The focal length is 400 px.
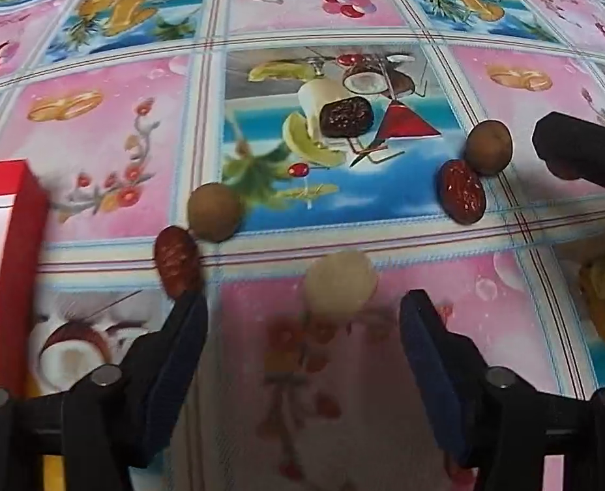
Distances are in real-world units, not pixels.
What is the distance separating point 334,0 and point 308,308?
0.769 feet

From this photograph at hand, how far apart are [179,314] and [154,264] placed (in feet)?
0.158

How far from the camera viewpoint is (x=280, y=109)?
19.8cm

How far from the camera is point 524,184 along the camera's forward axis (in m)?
0.177

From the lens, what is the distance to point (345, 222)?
16.5 centimetres

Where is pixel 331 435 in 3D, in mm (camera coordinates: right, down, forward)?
(10, 64, 123)

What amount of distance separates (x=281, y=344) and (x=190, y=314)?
4.5 centimetres

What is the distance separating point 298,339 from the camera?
0.460 feet

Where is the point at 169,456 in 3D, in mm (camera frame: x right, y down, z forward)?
(-44, 73, 117)

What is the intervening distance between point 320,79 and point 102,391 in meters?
0.191

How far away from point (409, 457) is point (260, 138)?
0.152 meters

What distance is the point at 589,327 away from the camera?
139 millimetres

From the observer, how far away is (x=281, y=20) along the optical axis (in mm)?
242

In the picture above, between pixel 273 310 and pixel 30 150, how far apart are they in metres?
0.165

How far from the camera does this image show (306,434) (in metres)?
0.124

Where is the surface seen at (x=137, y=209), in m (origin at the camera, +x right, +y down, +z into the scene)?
(-0.073, -0.015, 0.166)

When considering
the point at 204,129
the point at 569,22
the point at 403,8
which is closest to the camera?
the point at 204,129

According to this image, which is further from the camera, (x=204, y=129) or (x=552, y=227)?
(x=204, y=129)

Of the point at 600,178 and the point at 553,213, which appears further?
the point at 553,213

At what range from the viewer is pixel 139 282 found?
14.9 centimetres

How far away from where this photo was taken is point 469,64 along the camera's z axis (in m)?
0.222

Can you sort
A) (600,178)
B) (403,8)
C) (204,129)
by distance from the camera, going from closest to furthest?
(600,178) → (204,129) → (403,8)

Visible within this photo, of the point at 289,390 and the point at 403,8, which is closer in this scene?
the point at 289,390
